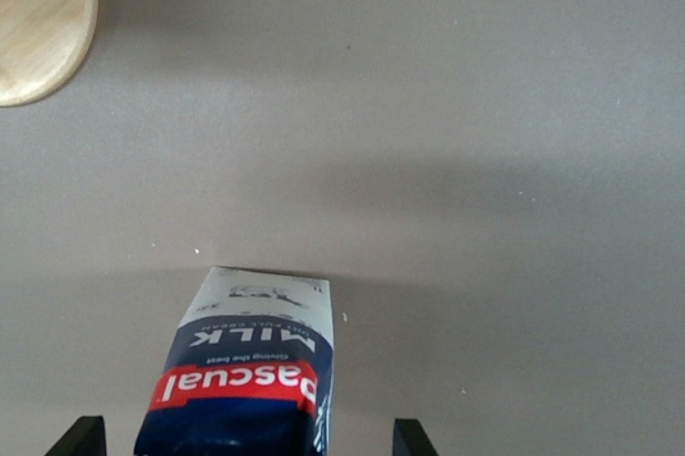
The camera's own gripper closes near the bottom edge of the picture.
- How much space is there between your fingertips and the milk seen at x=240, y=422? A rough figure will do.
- 3 cm.
